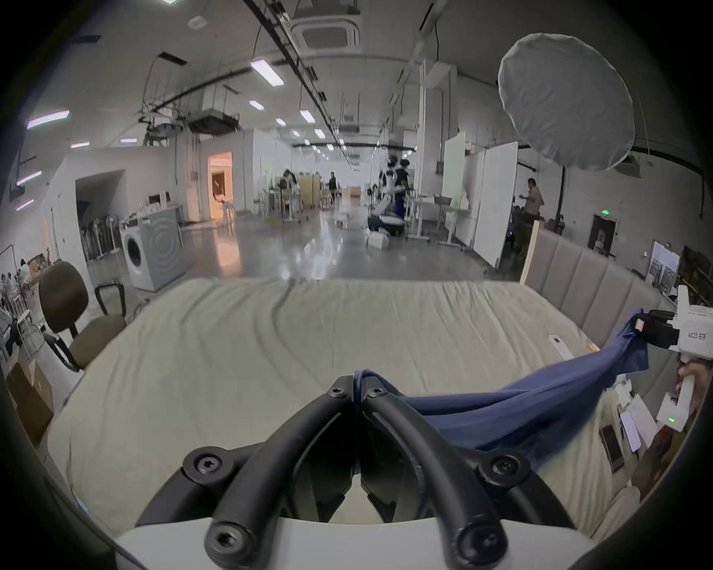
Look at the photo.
<question>Is the spot at pixel (330, 275) more in the foreground than the spot at pixel (464, 228)? Write 1 for yes and 0 for no.</question>
<answer>1</answer>
<question>What depth does the camera see the spot at pixel (206, 199) at in metres? Answer in a sentence.</question>
<answer>Its depth is about 5.57 metres.</answer>
<question>how far the spot at pixel (232, 225) from the spot at pixel (206, 199)
[metres] Tell me briefly.</question>
<answer>About 2.29 metres, straight-line.</answer>
<question>I'd like the distance from the camera to the spot at pixel (402, 446). [metres] Answer in a sentence.</question>
<answer>It's about 0.06 metres away.</answer>
<question>distance from the spot at pixel (402, 446) to the spot at pixel (461, 272) in metres? Answer in a sentence.</question>
<answer>It comes to 2.76 metres.</answer>
<question>What's nearer the camera in this picture, the spot at pixel (225, 200) or the spot at pixel (461, 272)? Tell me briefly.</question>
<answer>the spot at pixel (461, 272)</answer>
<question>How far away from the viewer does the spot at pixel (232, 225) sit in metres? Tell me briefly.</question>
<answer>About 4.88 metres.</answer>
